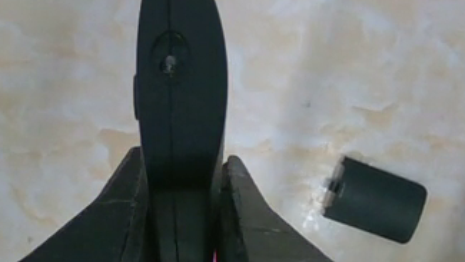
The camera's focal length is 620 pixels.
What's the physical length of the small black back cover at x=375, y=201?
Along its longest axis, the small black back cover at x=375, y=201 measures 6.0 cm.
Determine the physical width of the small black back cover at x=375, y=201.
The small black back cover at x=375, y=201 is roughly 3.8 cm across.
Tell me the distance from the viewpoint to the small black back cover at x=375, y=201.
By my estimate, the small black back cover at x=375, y=201 is 36.8 cm from the camera.
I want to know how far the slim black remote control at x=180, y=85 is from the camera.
Relative to the camera, the slim black remote control at x=180, y=85 sits at a depth of 9.8 cm.
